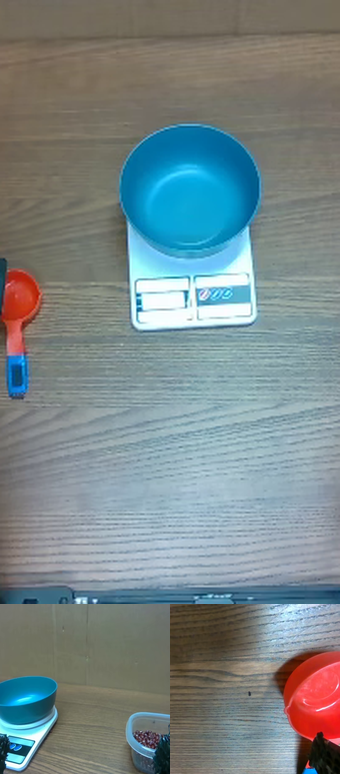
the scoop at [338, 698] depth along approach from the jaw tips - 4 cm
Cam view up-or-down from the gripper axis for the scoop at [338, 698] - up
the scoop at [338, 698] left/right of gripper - right
